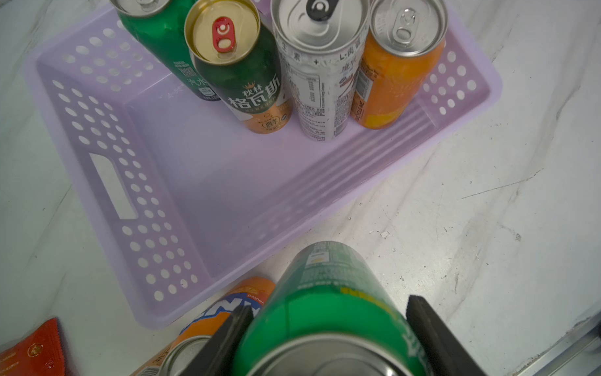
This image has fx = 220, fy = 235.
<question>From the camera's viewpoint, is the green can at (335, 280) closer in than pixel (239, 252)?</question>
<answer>Yep.</answer>
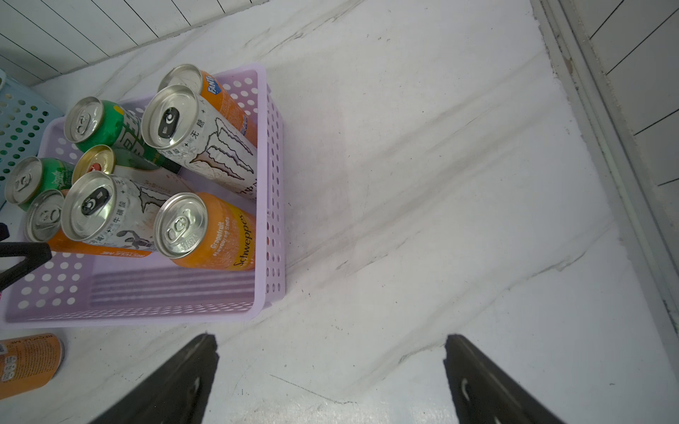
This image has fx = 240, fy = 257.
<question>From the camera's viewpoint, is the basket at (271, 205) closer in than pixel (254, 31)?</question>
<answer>Yep.</answer>
